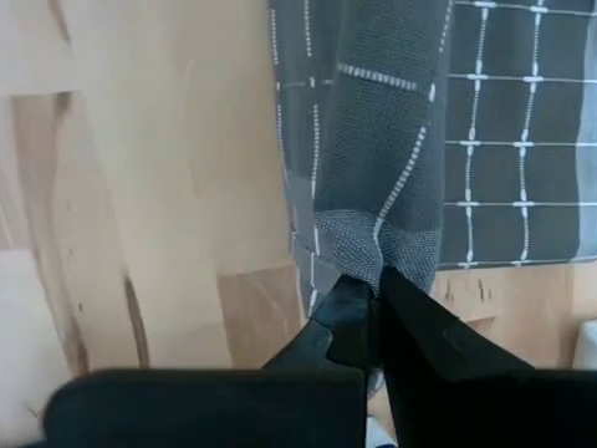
sensor-to-spot at pixel (102, 242) distance:
21 cm.
shallower of the spot at pixel (562, 127) and the spot at pixel (475, 316):
The spot at pixel (562, 127).
the spot at pixel (501, 125) distance to camera:
20 cm.
closer to camera (the spot at pixel (414, 337) vs the spot at pixel (473, 237)):
The spot at pixel (414, 337).
the spot at pixel (535, 87) distance from viewpoint:
20 cm.
measured distance the spot at pixel (473, 237) to the spot at pixel (562, 127):
8 cm.
